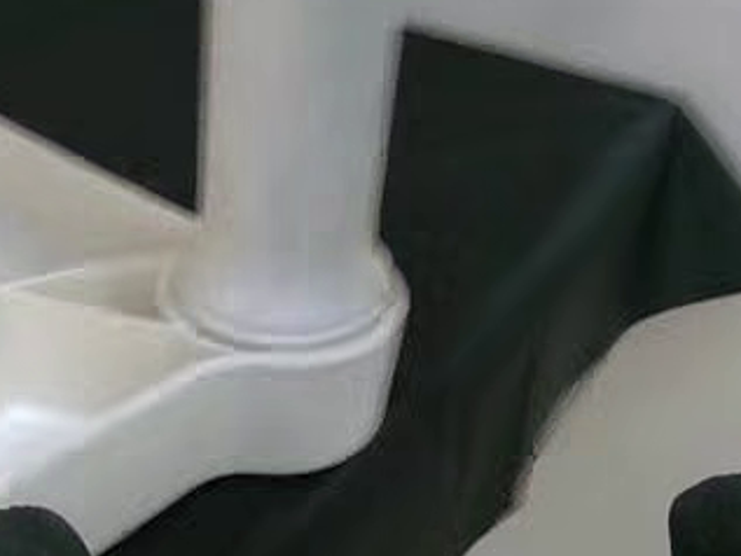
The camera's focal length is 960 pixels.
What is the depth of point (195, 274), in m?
0.22
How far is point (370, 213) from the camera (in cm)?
22.7
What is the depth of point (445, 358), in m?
0.28
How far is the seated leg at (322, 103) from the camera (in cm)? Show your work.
True size: about 4.0 cm
Opposite edges: (207, 99), (389, 106)
Size in pixels = sqrt((389 - 207)^2 + (106 - 99)^2) = 182 px
Distance = focal length * true size / size in pixels = 960 * 4.0 / 182 = 21.1 cm
